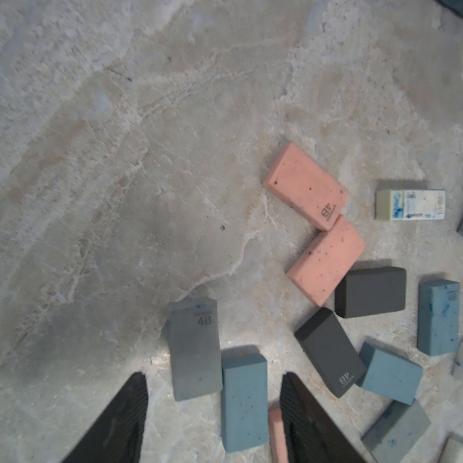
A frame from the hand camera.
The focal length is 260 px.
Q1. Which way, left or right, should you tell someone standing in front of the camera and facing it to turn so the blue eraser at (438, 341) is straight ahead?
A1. Left.

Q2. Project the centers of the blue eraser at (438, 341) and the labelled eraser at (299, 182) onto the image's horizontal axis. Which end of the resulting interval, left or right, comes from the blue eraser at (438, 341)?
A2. Right.

